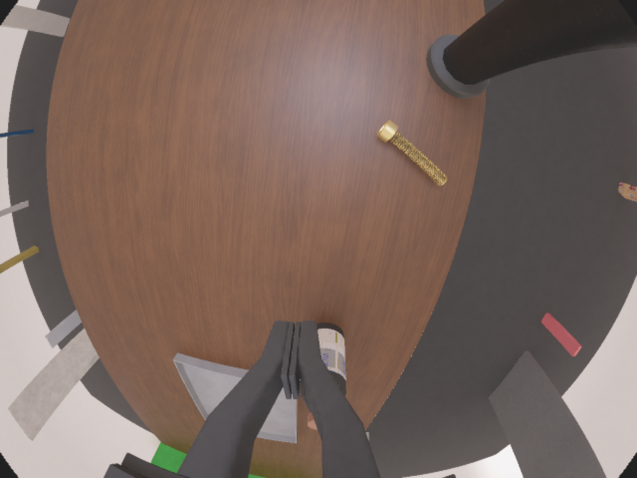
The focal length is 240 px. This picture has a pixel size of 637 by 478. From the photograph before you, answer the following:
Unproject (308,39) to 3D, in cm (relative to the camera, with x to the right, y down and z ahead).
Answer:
(-1.3, -24.9, 22.4)

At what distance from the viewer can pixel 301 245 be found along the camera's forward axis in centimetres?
31.6

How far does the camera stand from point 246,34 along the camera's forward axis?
22.2 centimetres

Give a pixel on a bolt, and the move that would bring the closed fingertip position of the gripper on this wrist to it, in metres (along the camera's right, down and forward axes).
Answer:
(411, 151), offset (0.120, -0.149, 0.136)

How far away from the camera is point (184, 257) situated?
0.334 meters

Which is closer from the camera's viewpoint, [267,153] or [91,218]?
[267,153]

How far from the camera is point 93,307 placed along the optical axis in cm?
41.2

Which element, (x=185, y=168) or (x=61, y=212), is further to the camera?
(x=61, y=212)

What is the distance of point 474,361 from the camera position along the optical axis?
4.613 feet

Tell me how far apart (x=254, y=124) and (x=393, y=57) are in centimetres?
19.6

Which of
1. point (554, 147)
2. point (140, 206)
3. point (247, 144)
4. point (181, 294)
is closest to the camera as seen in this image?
point (247, 144)

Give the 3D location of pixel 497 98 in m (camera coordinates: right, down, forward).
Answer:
(0.918, -0.724, 0.828)

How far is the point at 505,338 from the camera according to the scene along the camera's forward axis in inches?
52.08

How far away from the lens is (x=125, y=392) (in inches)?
22.32

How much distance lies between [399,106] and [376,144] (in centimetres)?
5.9

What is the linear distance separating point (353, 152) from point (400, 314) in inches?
9.76

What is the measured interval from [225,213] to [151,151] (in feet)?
0.520

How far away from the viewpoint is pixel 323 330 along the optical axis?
1.114 ft

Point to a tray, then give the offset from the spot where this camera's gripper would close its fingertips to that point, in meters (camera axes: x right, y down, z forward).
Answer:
(219, 385), offset (-0.215, 0.288, 0.327)
